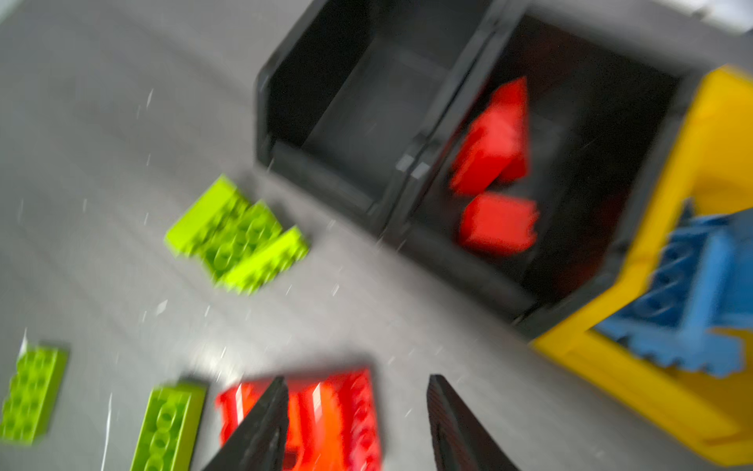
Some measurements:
- Compute the distance along the gripper's forward axis from the finger tips to the lime green lego @ <176, 403>. Answer in centimeters.
- 6.1cm.
- The red lego @ <498, 219> relative to the end effector axis, up/down, as seen from the wrist camera (centimeters)?
- Up 1.7cm.
- Relative to where the hand is now, is the green brick @ <273, 259> left or right?
- Left.
- gripper cam: up or down to line up with the lime green lego @ <176, 403>?
- Down.
